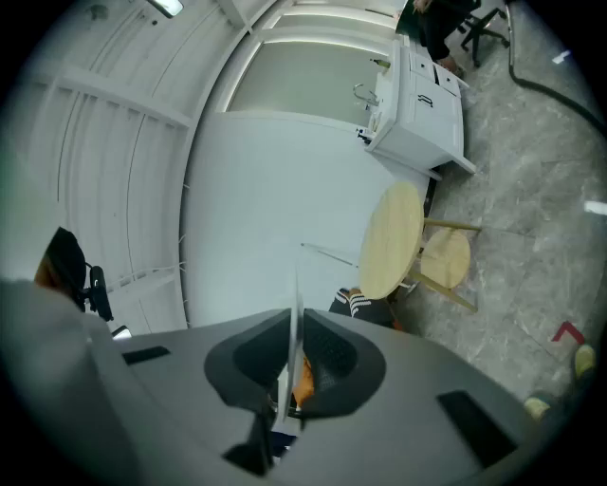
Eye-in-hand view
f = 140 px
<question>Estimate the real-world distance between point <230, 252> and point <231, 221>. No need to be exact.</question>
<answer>0.3 m</answer>
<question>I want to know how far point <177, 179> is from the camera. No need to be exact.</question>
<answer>1.1 m</answer>
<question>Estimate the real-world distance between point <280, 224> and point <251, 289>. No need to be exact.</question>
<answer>0.8 m</answer>
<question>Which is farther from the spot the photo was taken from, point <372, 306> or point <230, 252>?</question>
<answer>point <230, 252></answer>
